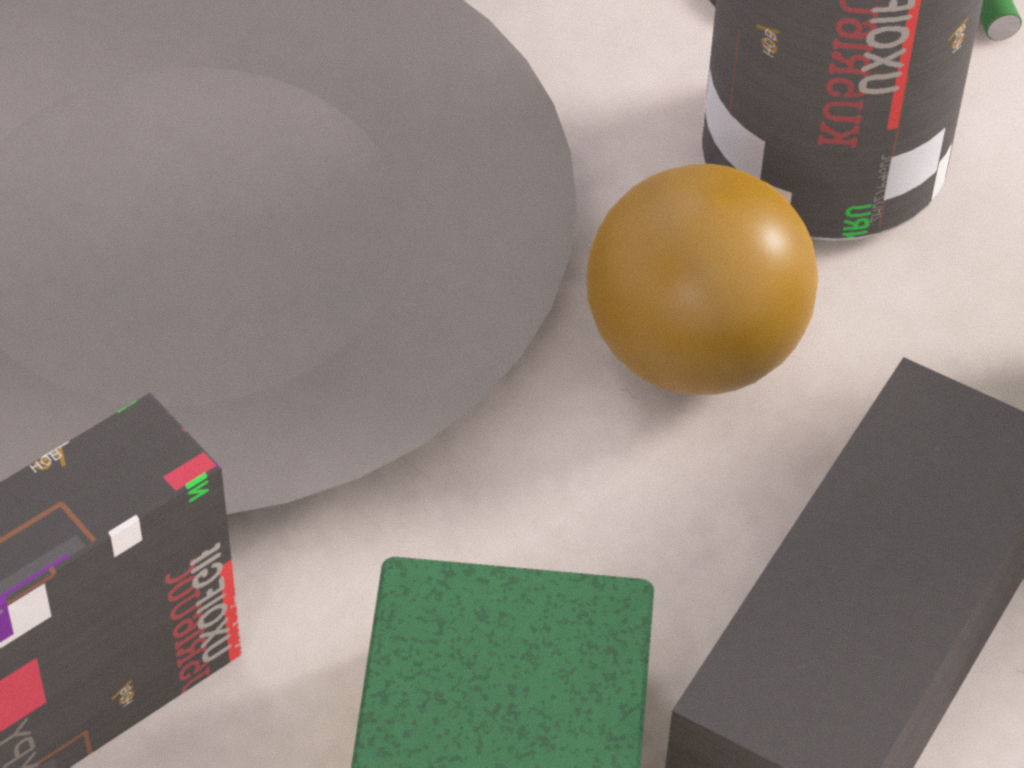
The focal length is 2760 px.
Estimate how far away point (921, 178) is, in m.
0.71
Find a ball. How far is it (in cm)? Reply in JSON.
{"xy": [702, 279], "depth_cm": 64.8}
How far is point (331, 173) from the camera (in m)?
0.73
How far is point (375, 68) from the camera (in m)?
0.74
